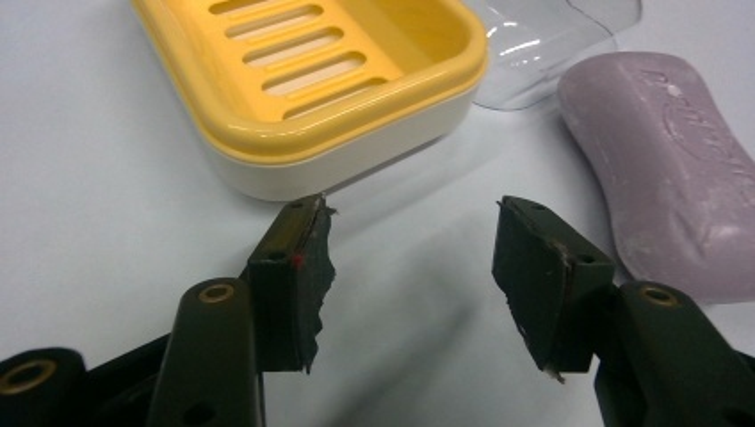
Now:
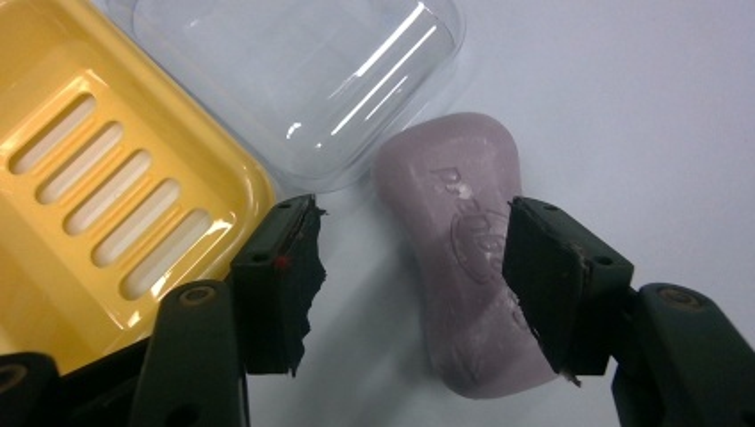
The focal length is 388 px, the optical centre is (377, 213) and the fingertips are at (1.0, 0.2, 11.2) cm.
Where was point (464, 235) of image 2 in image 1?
[678, 120]
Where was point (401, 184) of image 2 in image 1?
[606, 77]
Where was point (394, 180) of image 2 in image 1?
[597, 76]
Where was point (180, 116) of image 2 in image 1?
out of view
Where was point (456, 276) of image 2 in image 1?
[672, 150]
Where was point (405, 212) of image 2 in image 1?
[606, 101]
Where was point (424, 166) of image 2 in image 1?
[633, 65]
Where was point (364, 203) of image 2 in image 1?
[536, 124]
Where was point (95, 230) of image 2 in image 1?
[273, 67]
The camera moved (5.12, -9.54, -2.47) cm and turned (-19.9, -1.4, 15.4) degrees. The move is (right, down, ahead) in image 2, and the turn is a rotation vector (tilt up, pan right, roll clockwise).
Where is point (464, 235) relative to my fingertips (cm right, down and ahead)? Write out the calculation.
Same point in image 1: (678, 120)
Lens distortion: small
Without the rotation = (678, 120) rotated by (19.9, 1.4, -15.4) degrees = (696, -150)
Parallax in y = -150 - 235 = -385 px
Pixels from centre = -150 - 213 = -363 px
Depth = (focal length * move down - pixels from centre * move ahead) / parallax = (388 * (-9.54) - (-363) * (-2.47)) / (-385) = (-3701.52 - 896.61) / (-385) = -4598.13 / (-385) = 11.9 cm
Right of the camera = (x - centre x) * depth / focal length = (464 - 377) * 11.9 / 388 = 2.7 cm
Down from the camera = (y - centre y) * depth / focal length = (235 - 213) * 11.9 / 388 = 0.7 cm
From the fingertips = (right, down, depth) - fingertips = (2.7, 0.7, 11.9) - (1.0, 0.2, 11.2) = (1.7, 0.5, 0.7) cm
Between the fingers? maybe
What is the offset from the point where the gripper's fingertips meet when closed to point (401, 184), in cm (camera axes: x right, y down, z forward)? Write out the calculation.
Same point in image 1: (606, 77)
Lens distortion: small
Without the rotation = (606, 77) rotated by (19.9, 1.4, -15.4) degrees = (602, -188)
Parallax in y = -188 - 184 = -372 px
Pixels from centre = -188 - 213 = -401 px
Depth = (focal length * move down - pixels from centre * move ahead) / parallax = (388 * (-9.54) - (-401) * (-2.47)) / (-372) = (-3701.52 - 990.47) / (-372) = -4691.99 / (-372) = 12.6 cm
Right of the camera = (x - centre x) * depth / focal length = (401 - 377) * 12.6 / 388 = 0.8 cm
Down from the camera = (y - centre y) * depth / focal length = (184 - 213) * 12.6 / 388 = -0.9 cm
From the fingertips = (right, down, depth) - fingertips = (0.8, -0.9, 12.6) - (1.0, 0.2, 11.2) = (-0.2, -1.1, 1.4) cm
Between the fingers? no
